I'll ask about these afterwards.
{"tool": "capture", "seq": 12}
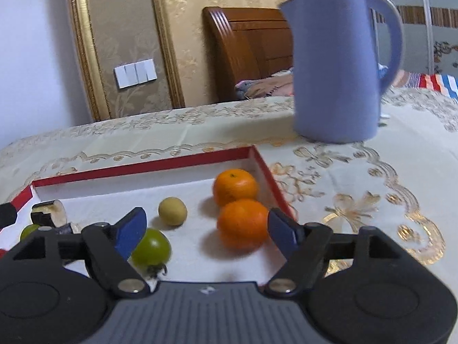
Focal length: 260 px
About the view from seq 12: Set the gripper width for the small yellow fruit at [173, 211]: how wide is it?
~2.7 cm
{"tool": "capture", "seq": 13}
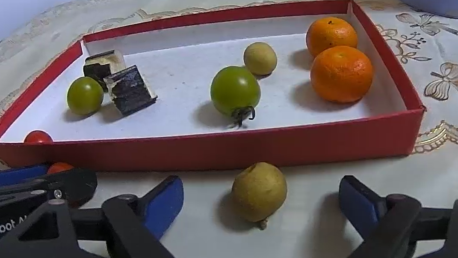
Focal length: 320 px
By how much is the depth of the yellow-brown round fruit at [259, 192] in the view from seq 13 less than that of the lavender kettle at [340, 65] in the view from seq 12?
16.7 cm
